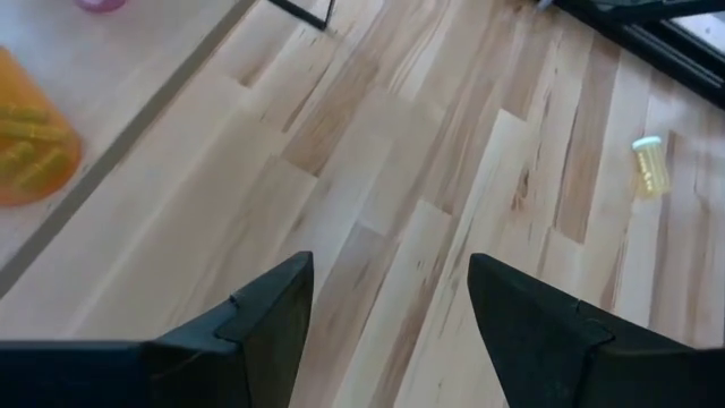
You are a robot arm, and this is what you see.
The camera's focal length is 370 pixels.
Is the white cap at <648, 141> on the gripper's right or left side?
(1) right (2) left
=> 1
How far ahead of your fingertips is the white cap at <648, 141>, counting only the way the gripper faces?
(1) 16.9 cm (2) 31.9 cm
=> 2
